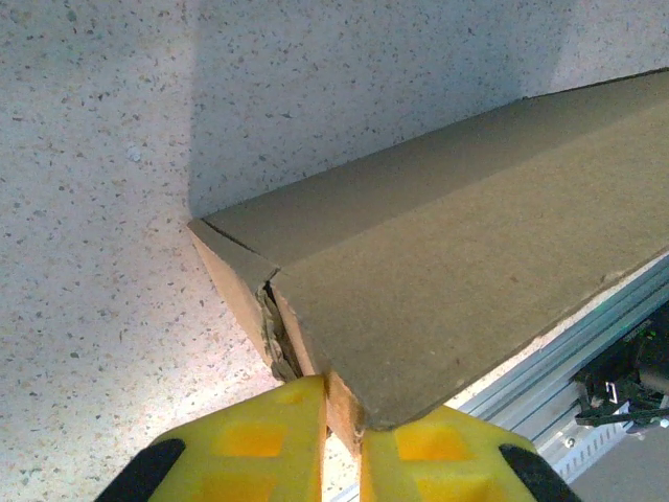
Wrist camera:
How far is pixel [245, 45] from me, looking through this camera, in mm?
240mm
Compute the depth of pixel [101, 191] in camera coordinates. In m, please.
0.220m
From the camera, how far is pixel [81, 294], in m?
0.222m
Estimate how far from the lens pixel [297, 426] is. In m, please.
0.068m
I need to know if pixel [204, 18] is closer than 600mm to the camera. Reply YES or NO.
YES
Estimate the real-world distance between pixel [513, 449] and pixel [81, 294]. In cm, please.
23.2cm
